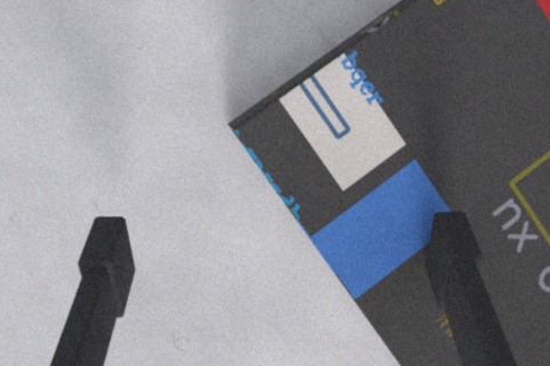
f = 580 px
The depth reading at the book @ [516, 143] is 5.9 in.
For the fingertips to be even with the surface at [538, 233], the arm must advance 0.3 in.
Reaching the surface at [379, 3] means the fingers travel 1.1 in right, 1.6 in up and 2.2 in forward.
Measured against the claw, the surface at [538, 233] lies right.
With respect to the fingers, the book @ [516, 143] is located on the right.
